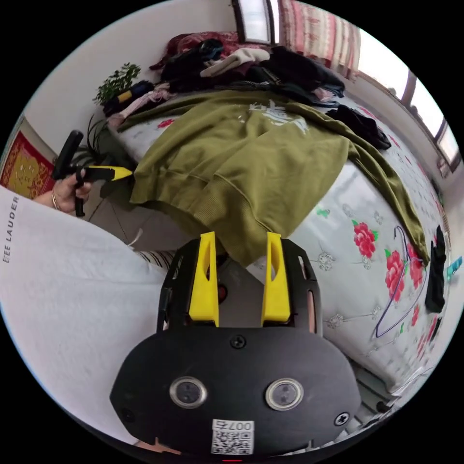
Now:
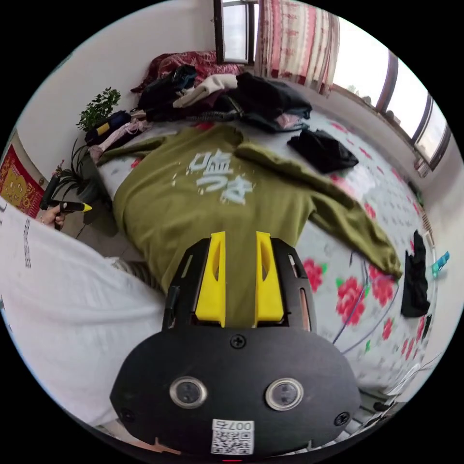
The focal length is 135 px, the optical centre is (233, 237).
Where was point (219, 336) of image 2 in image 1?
on the gripper
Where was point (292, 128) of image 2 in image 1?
[326, 104]
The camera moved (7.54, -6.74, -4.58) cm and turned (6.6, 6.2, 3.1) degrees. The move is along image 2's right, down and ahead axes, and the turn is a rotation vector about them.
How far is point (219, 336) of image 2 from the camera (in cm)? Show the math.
Match in image 1: it moves with the camera, so can't triangulate
Depth ~ 4.6 cm
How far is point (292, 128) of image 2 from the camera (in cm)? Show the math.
Match in image 1: (326, 104)
Lens distortion: too large to triangulate
Depth ~ 52.5 cm
